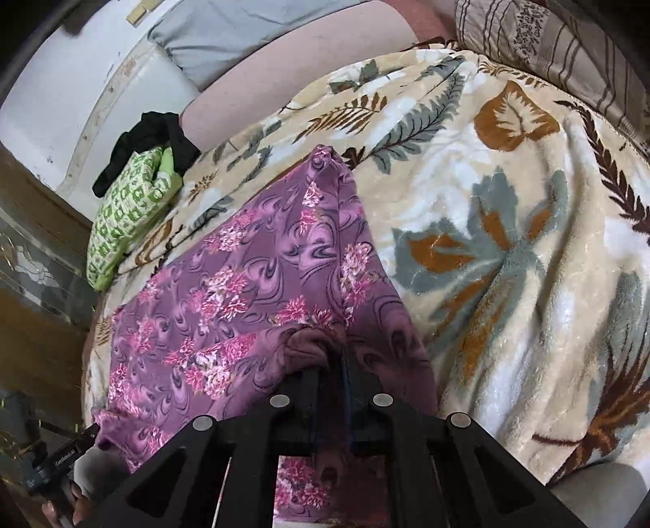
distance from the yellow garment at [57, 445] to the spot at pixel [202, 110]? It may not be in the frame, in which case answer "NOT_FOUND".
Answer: NOT_FOUND
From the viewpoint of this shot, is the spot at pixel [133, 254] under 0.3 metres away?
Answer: no
